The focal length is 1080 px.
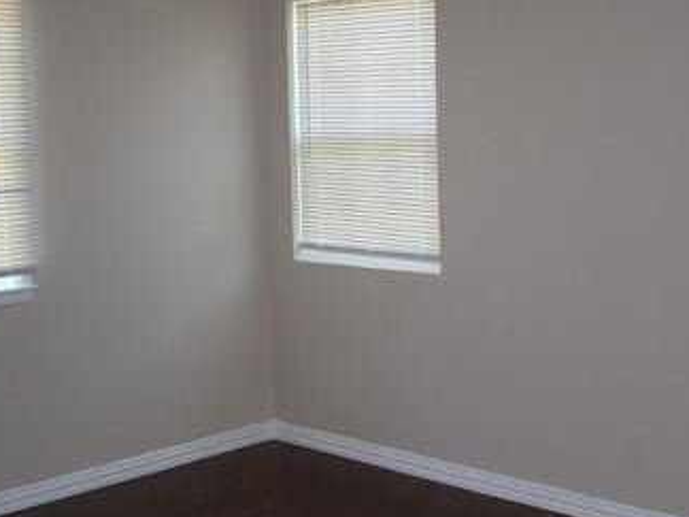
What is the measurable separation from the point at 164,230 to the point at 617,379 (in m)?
2.09

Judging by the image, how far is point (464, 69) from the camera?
4.30 m

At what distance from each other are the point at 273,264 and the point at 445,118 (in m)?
1.27

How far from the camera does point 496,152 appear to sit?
4.23 metres

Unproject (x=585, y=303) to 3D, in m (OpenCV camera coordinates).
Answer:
(0.90, 0.17, 4.01)

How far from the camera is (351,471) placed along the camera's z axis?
188 inches

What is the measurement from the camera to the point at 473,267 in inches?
172

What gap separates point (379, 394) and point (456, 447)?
46 centimetres

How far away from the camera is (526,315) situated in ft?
13.8

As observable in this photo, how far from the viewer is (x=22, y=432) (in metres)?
4.46

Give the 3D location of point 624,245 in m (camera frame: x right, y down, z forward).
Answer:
(1.01, -0.05, 3.86)

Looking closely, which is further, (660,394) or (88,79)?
(88,79)

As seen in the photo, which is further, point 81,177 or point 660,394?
point 81,177

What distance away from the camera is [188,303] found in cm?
496

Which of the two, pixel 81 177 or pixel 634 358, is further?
pixel 81 177

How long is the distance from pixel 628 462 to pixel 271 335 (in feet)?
6.43

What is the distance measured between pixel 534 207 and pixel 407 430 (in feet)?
3.96

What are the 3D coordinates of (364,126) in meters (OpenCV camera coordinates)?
(0.09, -0.58, 4.79)

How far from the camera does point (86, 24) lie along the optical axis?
14.9ft

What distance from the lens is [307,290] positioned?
508cm

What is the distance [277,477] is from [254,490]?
0.16 m
